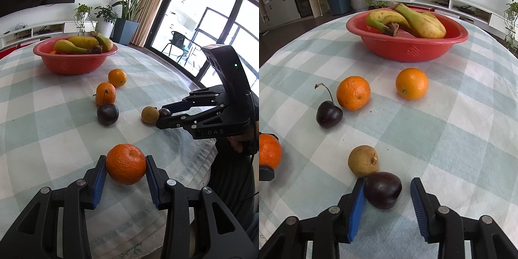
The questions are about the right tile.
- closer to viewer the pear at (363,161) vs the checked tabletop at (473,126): The pear.
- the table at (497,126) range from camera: 5.8 inches.
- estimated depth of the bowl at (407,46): 6.1 inches.
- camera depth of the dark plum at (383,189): 4.2 inches.
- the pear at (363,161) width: 1.0 inches.
